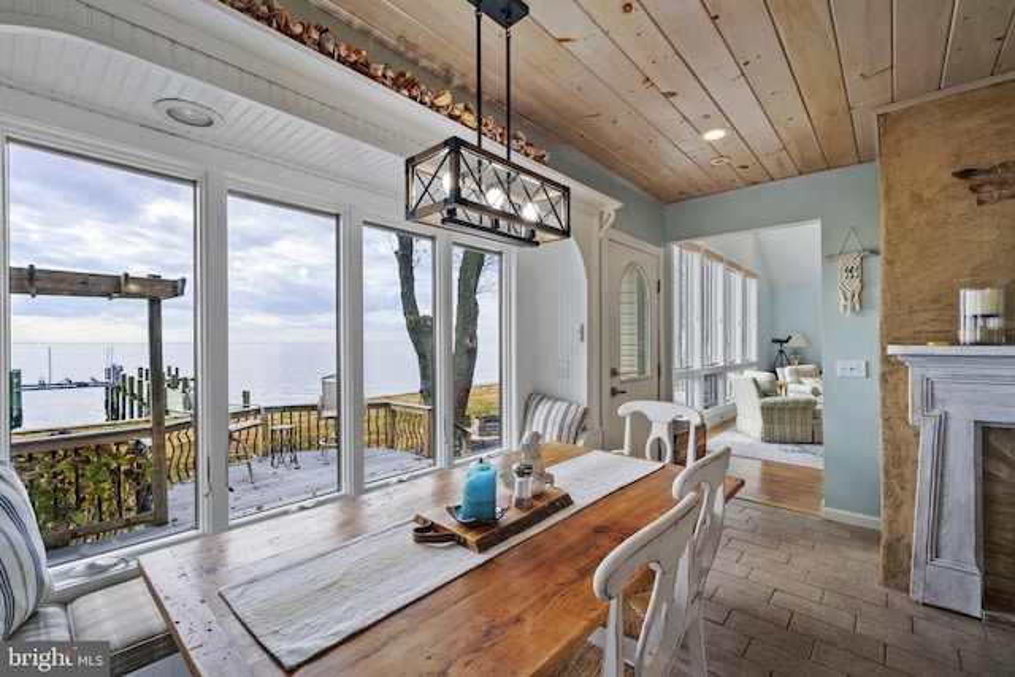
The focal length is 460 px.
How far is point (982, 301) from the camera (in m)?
2.084
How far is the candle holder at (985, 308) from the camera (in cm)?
208.4
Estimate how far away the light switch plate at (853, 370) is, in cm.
316.6
